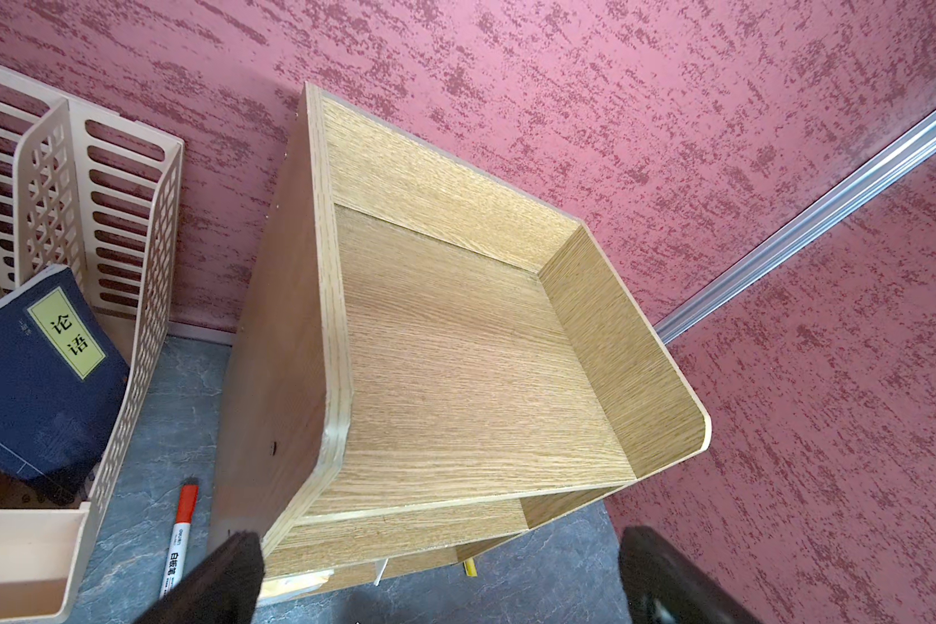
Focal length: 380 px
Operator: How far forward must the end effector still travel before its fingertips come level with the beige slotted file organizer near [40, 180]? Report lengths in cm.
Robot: 26.2
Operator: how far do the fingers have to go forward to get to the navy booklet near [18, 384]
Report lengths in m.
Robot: 0.203
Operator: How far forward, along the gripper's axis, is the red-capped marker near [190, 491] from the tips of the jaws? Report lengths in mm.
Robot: 241
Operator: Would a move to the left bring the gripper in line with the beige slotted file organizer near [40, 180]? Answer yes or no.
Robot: yes
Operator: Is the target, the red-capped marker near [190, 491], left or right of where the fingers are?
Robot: left
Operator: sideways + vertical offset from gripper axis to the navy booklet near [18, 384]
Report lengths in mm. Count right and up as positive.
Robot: -358, -91
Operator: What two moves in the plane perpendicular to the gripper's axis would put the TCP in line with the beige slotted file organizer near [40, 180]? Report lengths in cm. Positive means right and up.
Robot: -32.5, 5.4
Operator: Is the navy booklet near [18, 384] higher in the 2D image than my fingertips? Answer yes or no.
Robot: yes
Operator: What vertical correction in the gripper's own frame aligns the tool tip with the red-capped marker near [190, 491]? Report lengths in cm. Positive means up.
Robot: -25.2
